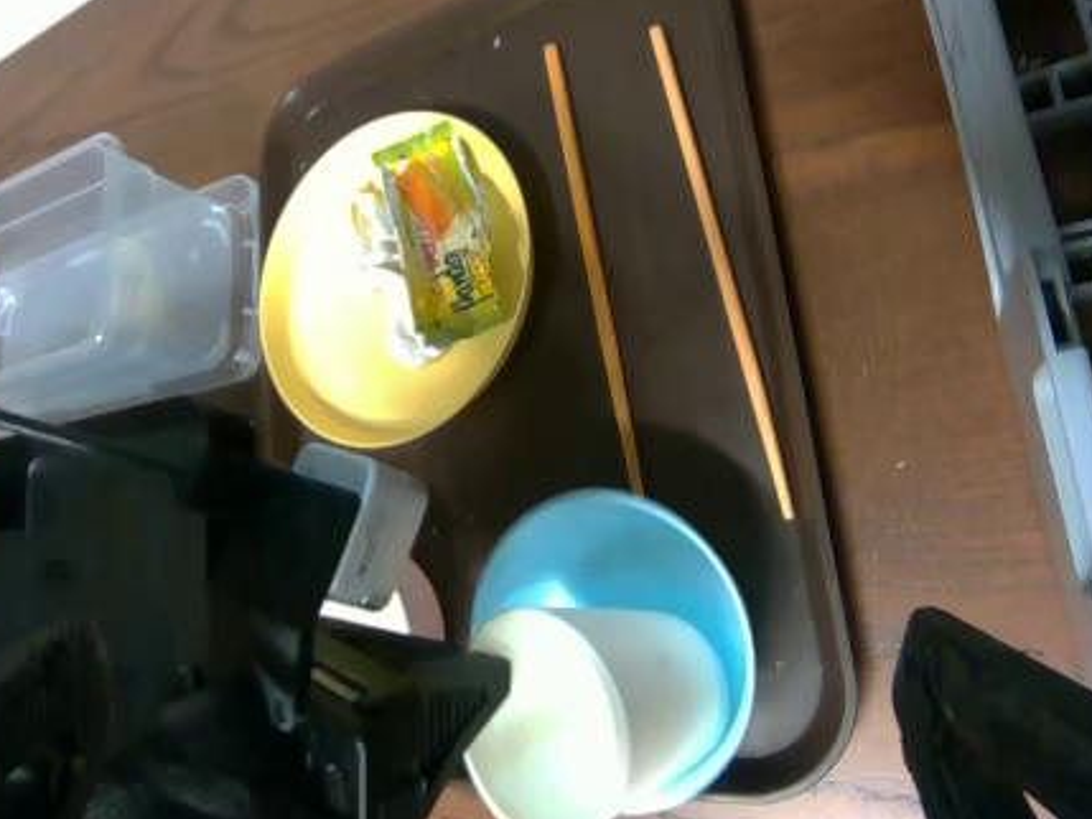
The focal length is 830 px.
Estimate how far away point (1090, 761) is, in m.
0.066
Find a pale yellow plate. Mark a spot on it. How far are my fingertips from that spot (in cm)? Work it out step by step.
Where the fingertips would meet: at (484, 685), depth ≈ 9.5 cm
Pale yellow plate: at (372, 400), depth ≈ 46.0 cm
Ahead = object depth − fingertip depth = 46.0 − 9.5 = 36.5 cm
Right of the fingertips ≈ -6.3 cm
Down from the fingertips ≈ -2.5 cm
Distance = √(ahead² + right² + down²) = √(36.5² + (-6.3)² + (-2.5)²) = 37.1 cm
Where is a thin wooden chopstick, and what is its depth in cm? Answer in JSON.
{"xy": [660, 39], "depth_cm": 39.4}
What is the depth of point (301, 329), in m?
0.494
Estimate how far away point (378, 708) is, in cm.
22.3
